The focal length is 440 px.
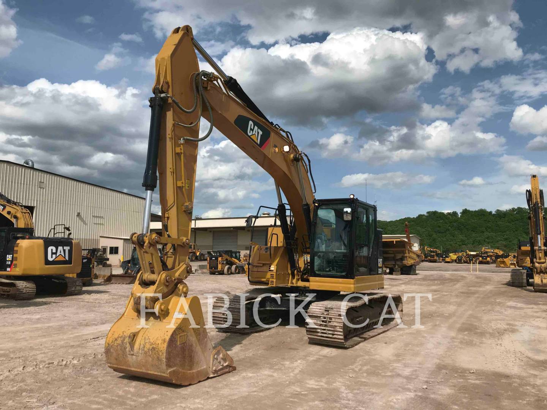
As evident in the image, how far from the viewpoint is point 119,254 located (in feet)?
121

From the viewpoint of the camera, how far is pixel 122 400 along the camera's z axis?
16.8 ft

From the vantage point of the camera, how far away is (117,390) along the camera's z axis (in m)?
5.45

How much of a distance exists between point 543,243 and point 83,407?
19.2 m

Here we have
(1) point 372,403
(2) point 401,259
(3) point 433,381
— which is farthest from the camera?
(2) point 401,259

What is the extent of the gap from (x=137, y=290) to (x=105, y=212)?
1380 inches

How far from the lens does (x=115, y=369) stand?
18.5 ft

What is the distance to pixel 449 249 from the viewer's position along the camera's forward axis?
76.2 m

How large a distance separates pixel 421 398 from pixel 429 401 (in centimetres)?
13

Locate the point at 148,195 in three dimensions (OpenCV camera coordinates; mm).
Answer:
(-1669, -124, 5895)

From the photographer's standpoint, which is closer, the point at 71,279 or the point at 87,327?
the point at 87,327

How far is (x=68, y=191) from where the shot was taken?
3494 centimetres

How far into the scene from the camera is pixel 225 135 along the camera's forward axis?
25.5 ft

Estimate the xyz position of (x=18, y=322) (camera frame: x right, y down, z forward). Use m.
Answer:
(-6.03, 2.78, 10.45)

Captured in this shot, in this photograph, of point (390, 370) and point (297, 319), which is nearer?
point (390, 370)

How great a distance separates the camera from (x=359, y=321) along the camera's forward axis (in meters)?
9.15

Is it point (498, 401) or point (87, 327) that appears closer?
point (498, 401)

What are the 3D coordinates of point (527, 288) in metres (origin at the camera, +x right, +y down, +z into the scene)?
(12.05, 3.95, 20.94)

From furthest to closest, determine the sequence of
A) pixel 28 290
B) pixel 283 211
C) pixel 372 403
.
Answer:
1. pixel 28 290
2. pixel 283 211
3. pixel 372 403

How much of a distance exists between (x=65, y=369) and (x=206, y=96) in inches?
182

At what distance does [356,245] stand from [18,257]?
441 inches

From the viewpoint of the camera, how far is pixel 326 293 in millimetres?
9680

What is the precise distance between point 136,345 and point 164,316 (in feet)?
1.57
